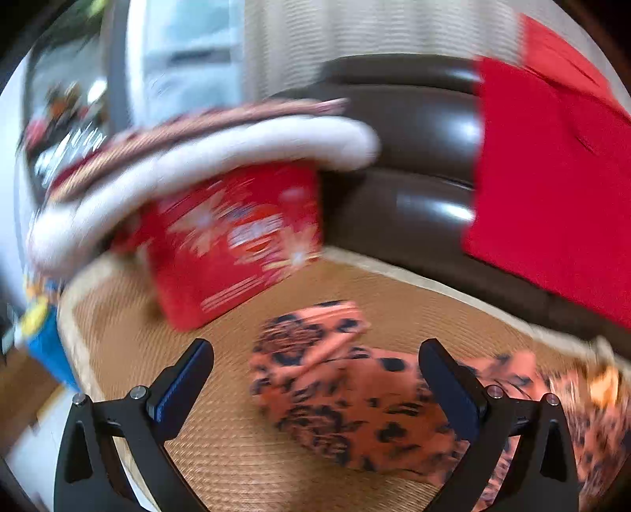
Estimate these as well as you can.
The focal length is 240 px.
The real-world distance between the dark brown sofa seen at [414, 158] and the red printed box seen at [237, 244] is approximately 37.7 centimeters.
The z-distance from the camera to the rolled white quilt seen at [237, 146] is 22.6 centimeters.
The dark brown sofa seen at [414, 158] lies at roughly 42.6 centimeters from the camera.
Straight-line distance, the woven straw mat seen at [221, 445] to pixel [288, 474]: 7.4 centimeters.
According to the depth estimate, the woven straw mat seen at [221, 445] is 18.7 centimeters from the camera.
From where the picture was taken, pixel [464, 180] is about 37.8 centimeters away.
